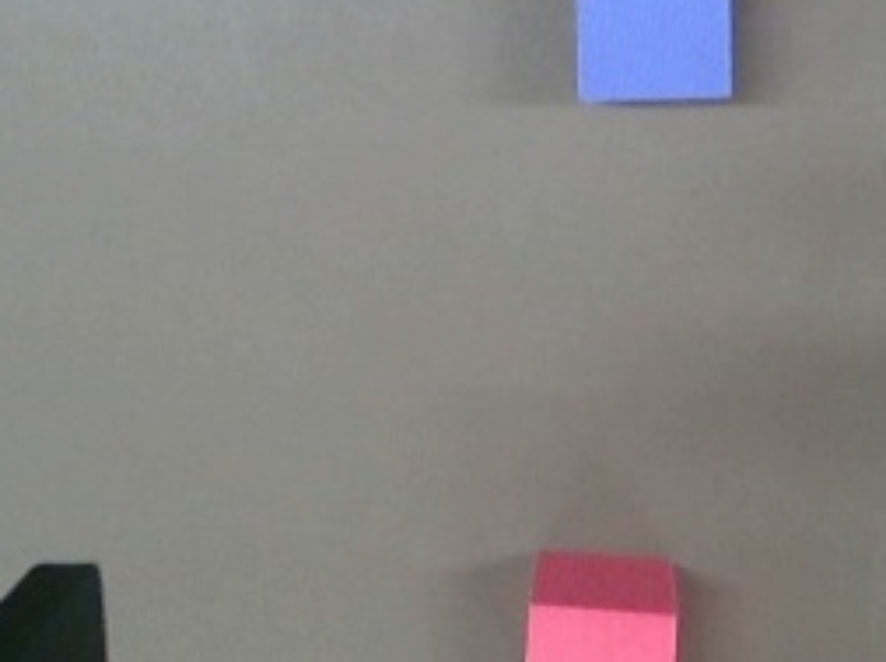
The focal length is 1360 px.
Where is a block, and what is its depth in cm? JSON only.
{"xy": [604, 611], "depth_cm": 55.2}
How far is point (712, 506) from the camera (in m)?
0.61
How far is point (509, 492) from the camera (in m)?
0.61
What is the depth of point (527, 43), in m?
0.60
